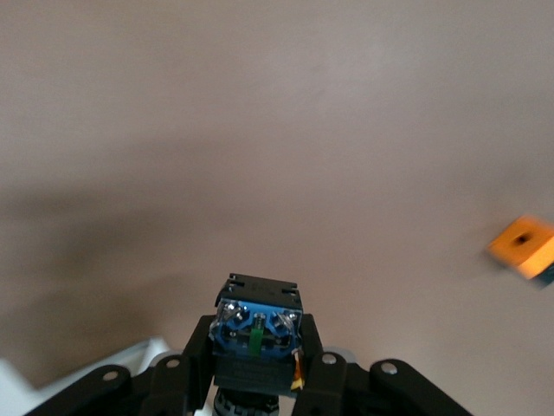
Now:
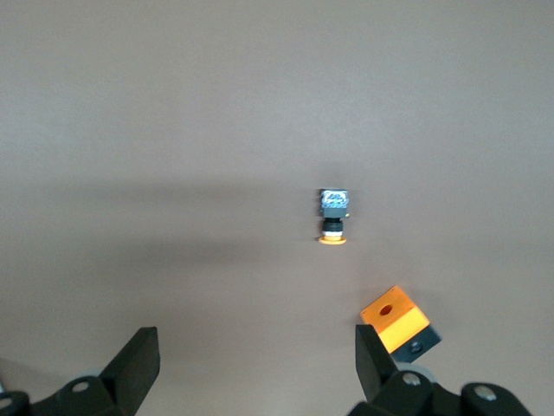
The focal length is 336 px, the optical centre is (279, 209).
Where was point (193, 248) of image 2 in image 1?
[339, 206]
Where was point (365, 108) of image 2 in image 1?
[502, 49]
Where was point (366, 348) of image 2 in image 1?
on the gripper
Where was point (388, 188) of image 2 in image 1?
[519, 126]
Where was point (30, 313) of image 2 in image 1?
[189, 287]
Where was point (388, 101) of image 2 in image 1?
[525, 39]
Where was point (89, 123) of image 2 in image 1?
[234, 96]
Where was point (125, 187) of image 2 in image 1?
[273, 156]
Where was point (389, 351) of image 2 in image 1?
[534, 273]
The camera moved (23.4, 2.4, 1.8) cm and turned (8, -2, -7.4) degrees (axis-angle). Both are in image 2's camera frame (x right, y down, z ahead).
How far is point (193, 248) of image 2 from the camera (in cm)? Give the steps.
Match in image 1: (339, 206)
Lens distortion: small
With the camera's turn undone = (339, 206) rotated by (-8, 2, 7.4) degrees = (349, 262)
Parallax in x = 349 - 193 = 156 px
Pixels from centre = 349 - 279 = 70 px
Depth = (focal length * move right - pixels from centre * move ahead) / parallax = (336 * 23.4 - 70 * 1.8) / 156 = (7862.4 - 126) / 156 = 7736.4 / 156 = 49.6 cm
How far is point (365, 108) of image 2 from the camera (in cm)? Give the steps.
Match in image 1: (502, 49)
Lens distortion: small
With the camera's turn undone = (502, 49) rotated by (-8, 2, 7.4) degrees = (523, 129)
Parallax in x = 523 - 365 = 158 px
Pixels from centre = 523 - 279 = 244 px
Depth = (focal length * move right - pixels from centre * move ahead) / parallax = (336 * 23.4 - 244 * 1.8) / 158 = (7862.4 - 439.2) / 158 = 7423.2 / 158 = 47.0 cm
